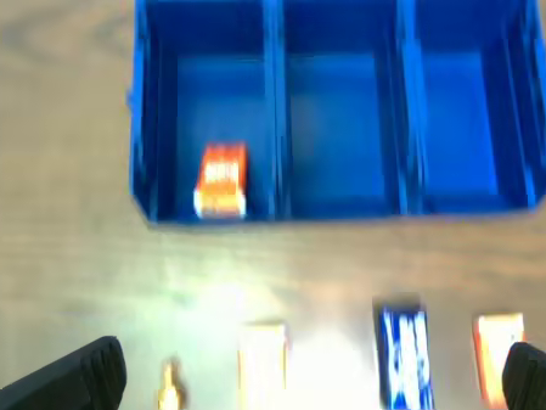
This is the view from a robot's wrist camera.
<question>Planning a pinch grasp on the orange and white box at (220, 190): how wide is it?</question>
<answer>about 3.3 cm</answer>
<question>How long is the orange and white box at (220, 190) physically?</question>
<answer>about 5.3 cm</answer>
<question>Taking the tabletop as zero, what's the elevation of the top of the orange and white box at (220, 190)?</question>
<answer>about 5.8 cm</answer>
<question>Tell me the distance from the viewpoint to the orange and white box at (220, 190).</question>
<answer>about 28.0 cm</answer>
